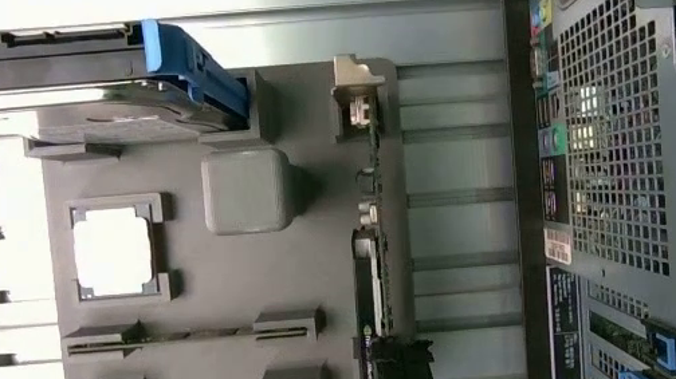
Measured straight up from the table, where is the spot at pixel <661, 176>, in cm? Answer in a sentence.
It's 14cm up.
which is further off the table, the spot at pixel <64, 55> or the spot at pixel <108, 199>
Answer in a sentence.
It's the spot at pixel <64, 55>.
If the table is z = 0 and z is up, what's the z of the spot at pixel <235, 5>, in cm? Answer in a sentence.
Its height is 0cm.
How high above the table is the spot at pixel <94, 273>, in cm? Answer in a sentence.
It's 2cm up.
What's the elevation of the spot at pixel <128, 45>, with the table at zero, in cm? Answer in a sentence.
Its height is 16cm.
